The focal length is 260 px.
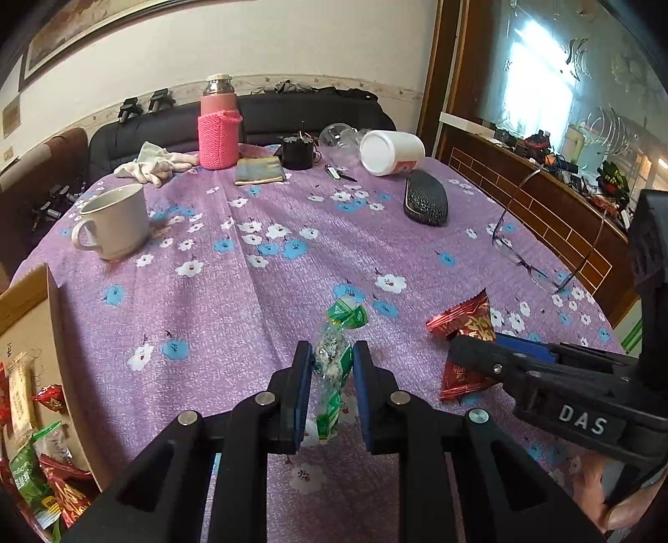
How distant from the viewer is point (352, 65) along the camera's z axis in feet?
3.943

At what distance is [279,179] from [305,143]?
0.094 metres

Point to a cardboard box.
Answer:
[25,293]

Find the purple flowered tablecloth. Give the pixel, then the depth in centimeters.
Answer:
(251, 293), 20.3 centimeters

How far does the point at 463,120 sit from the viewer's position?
954mm

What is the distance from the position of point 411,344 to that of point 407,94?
1.883 meters

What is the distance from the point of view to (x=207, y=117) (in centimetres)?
34.8

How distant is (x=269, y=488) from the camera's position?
10.4cm

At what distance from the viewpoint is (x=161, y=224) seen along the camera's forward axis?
10.59 inches

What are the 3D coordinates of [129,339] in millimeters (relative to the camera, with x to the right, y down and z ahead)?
(-162, 47, 154)

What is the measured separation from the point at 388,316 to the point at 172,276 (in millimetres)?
196

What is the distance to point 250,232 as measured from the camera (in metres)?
0.266

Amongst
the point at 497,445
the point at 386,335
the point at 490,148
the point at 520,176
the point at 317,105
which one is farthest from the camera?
the point at 317,105

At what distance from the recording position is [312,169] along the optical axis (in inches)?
17.30

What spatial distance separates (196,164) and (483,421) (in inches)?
21.75

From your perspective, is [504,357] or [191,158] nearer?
[504,357]

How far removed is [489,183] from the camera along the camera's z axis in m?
0.927

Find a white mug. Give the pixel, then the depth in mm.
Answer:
(115, 222), 187 mm

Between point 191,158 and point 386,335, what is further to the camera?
point 191,158

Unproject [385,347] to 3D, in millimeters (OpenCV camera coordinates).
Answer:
(39, 49, 183)
